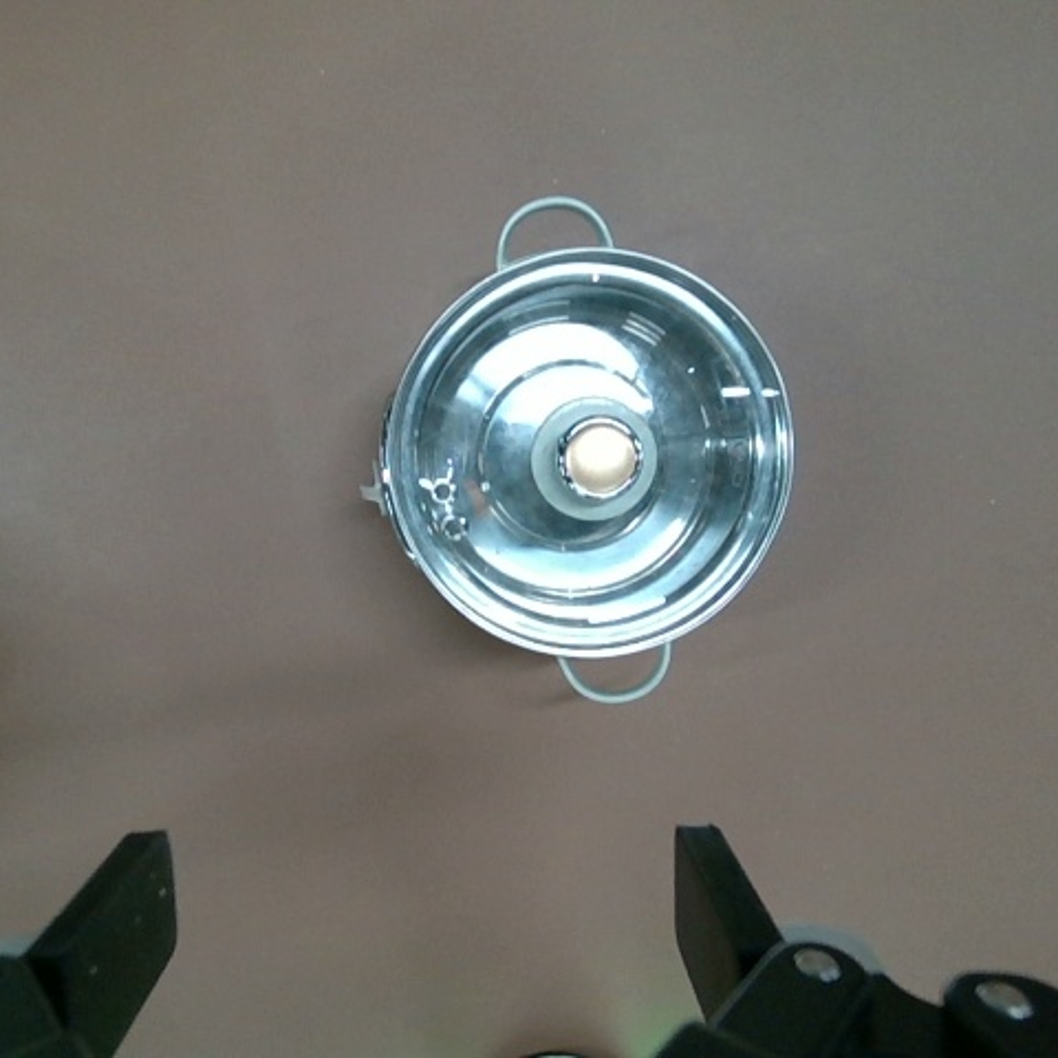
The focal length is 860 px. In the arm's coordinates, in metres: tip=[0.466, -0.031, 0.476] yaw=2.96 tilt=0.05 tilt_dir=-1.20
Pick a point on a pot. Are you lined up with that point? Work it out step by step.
Pot: pixel (580, 474)
Going straight down, the gripper lands at: (475, 587)
Gap right in the image ≈ 0.060 m
Gap up in the image ≈ 0.068 m
Image right, in the arm's axes = (cos(yaw), sin(yaw)) = (cos(2.96), sin(2.96)) = (-0.984, 0.181)
Image up, in the arm's axes = (-sin(yaw), cos(yaw)) = (-0.181, -0.984)
Move = gap right × image right + gap up × image up = 0.060 × (-0.984, 0.181) + 0.068 × (-0.181, -0.984) = (-0.071, -0.056) m
Target = tip + move = (0.466, -0.031) + (-0.071, -0.056) = (0.395, -0.087) m
Distance to move = √((-0.071)² + (-0.056)²) = 0.090 m
Lined up (within 0.02 m)? 0.090 ≥ 0.02, so no
